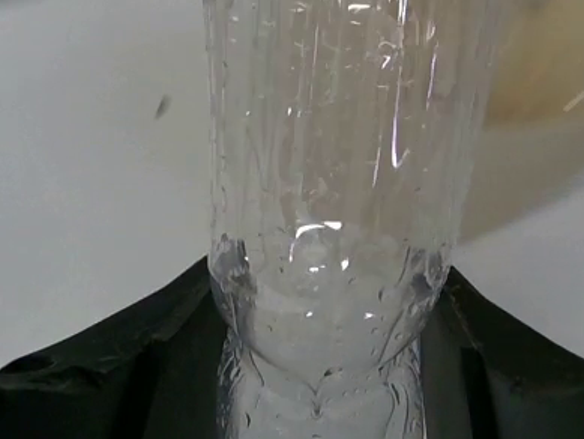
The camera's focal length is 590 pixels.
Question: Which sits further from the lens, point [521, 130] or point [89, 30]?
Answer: point [89, 30]

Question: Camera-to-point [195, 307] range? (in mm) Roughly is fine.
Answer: ~105 mm

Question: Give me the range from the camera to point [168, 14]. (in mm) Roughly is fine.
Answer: ~512 mm

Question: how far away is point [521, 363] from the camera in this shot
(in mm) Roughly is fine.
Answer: ~74 mm

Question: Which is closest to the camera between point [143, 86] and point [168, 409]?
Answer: point [168, 409]

